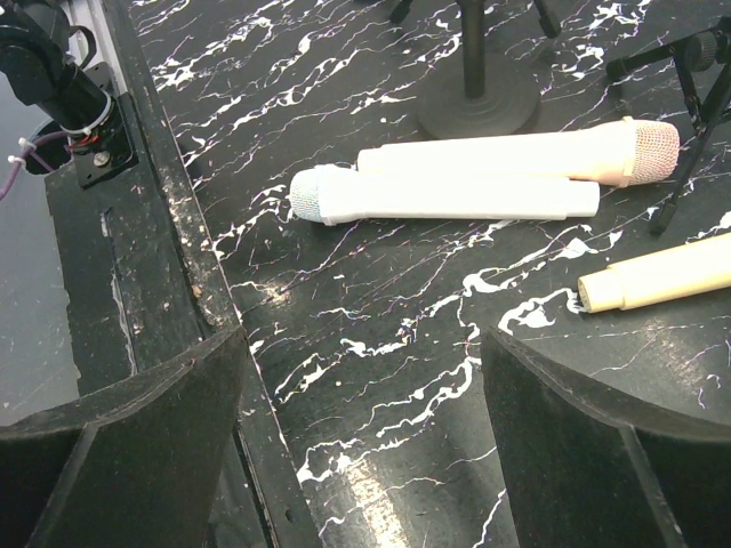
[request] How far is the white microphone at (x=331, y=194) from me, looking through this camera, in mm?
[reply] approximately 350 mm
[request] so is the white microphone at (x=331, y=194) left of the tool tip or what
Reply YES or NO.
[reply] YES
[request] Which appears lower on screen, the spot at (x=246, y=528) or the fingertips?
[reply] the spot at (x=246, y=528)
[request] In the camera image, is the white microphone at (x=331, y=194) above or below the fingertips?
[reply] above
